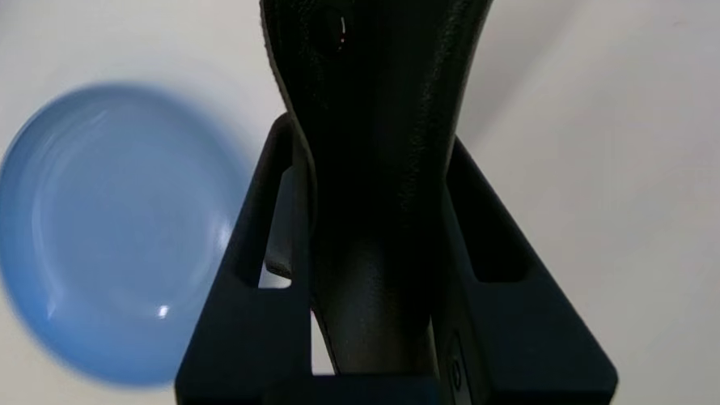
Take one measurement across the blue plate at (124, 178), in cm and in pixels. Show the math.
Actual size ~ 19.6 cm
Edge pixels: (57, 354), (158, 90)
Size in the image = sqrt((158 - 57)**2 + (354 - 90)**2) = 283 px
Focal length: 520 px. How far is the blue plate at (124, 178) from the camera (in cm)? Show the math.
Distance = focal length * actual size / size in the image = 520 * 19.6 / 283 = 36.0 cm
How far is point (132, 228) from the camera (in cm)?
35.6
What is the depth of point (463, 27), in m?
0.07
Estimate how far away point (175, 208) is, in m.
0.35
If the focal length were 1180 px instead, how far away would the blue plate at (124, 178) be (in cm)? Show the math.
Distance = focal length * actual size / size in the image = 1180 * 19.6 / 283 = 81.7 cm
